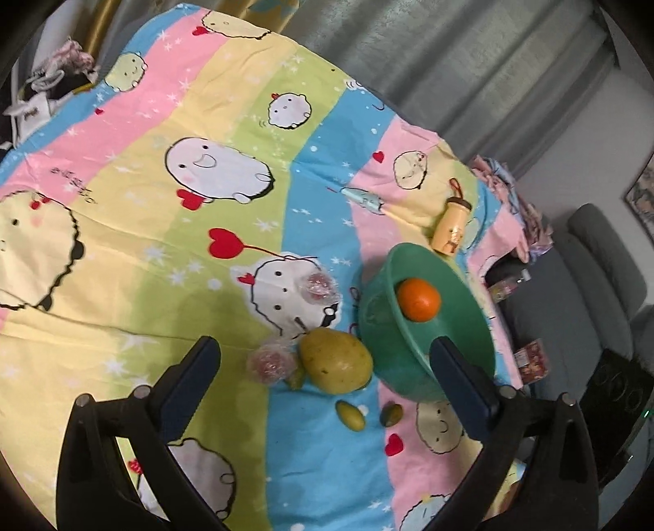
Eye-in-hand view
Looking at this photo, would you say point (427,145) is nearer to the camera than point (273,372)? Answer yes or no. No.
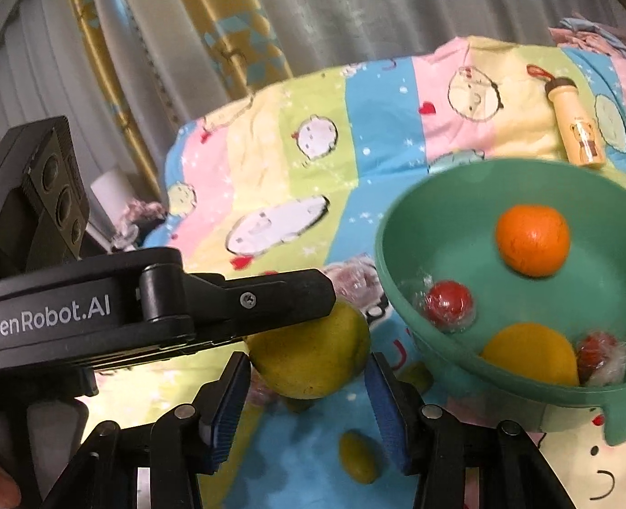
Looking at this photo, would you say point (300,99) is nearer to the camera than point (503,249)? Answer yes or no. No.
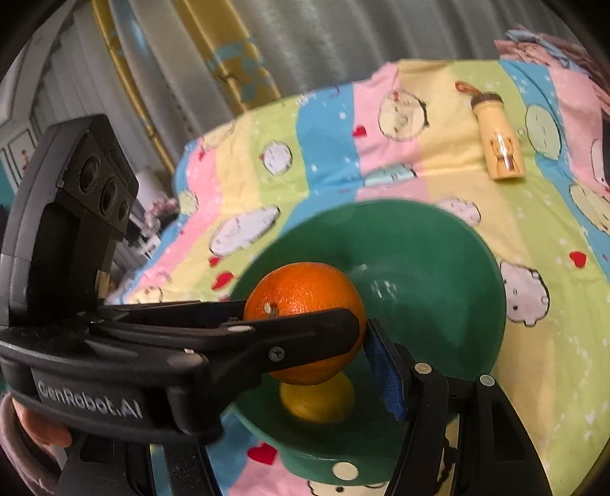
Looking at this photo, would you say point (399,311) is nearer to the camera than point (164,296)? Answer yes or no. Yes.
